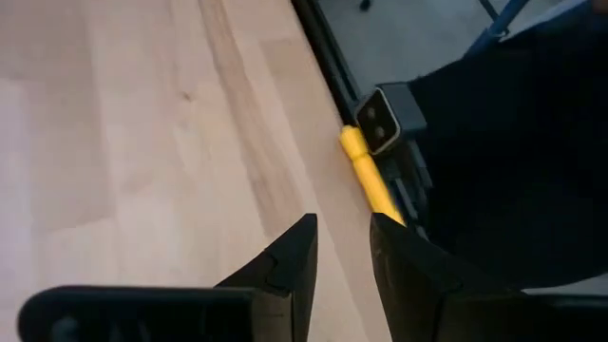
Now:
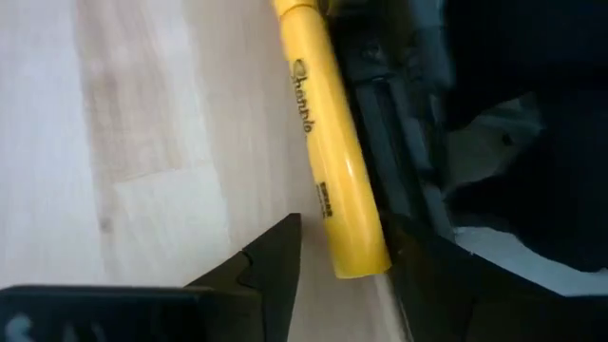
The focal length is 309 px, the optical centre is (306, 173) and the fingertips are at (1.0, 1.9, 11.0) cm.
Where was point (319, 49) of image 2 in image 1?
[372, 170]
